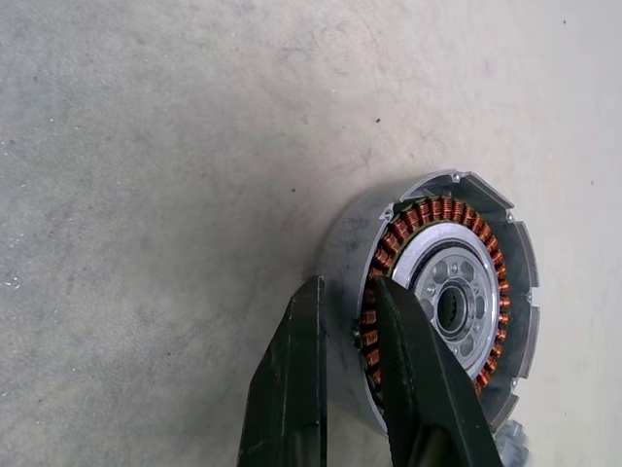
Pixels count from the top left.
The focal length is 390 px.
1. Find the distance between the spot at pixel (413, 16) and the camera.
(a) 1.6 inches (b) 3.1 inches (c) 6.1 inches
c
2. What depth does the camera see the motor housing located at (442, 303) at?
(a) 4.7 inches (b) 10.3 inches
a
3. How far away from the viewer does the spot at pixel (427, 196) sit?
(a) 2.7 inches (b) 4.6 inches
b
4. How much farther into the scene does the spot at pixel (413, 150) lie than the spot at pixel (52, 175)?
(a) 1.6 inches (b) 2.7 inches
b
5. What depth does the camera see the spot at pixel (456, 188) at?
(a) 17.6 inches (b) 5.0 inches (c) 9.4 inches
b
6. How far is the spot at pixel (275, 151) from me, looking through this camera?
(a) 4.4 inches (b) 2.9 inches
a
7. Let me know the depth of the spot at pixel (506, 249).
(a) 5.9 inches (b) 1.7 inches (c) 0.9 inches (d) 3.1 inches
a
